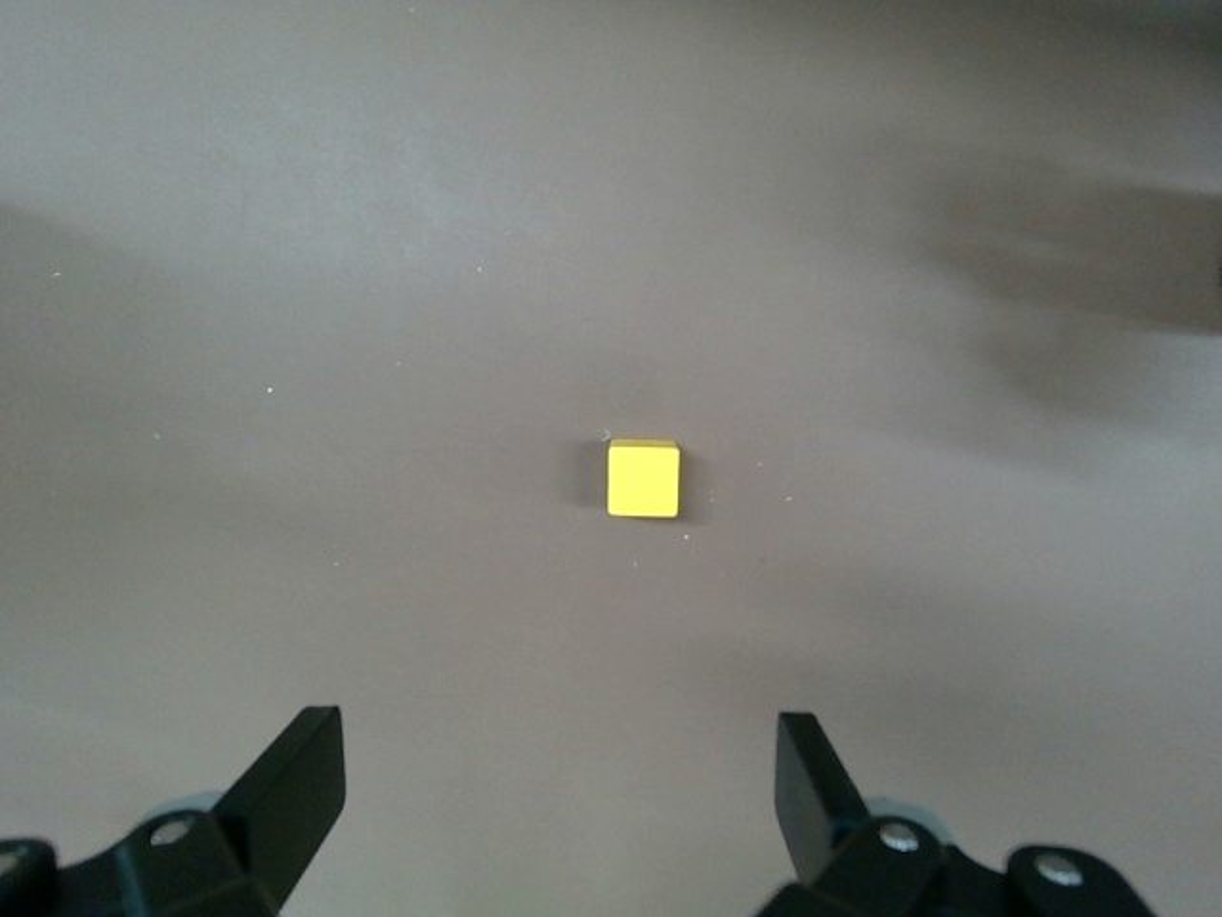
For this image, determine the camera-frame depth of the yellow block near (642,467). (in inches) Estimated at 20.5 inches.
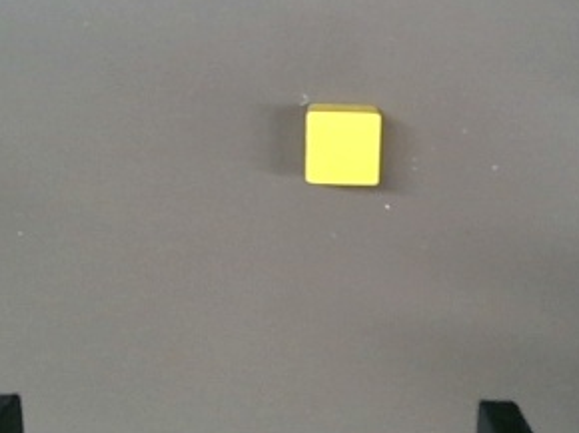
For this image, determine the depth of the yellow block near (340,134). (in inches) Estimated at 20.4 inches.
